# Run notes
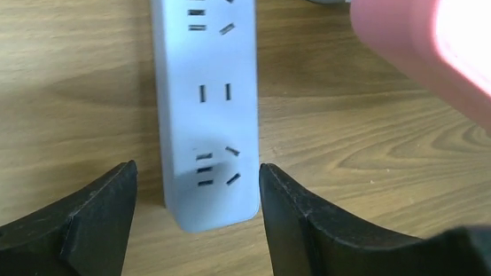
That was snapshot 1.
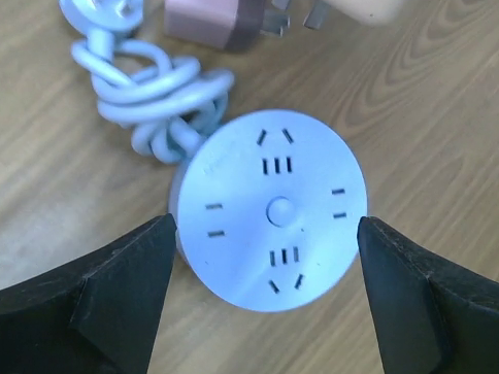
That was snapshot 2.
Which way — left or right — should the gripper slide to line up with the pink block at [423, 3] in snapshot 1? right
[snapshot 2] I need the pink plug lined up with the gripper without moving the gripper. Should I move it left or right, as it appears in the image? right
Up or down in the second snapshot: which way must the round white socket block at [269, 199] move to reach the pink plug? up
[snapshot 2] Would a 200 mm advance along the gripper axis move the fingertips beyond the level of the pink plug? Yes
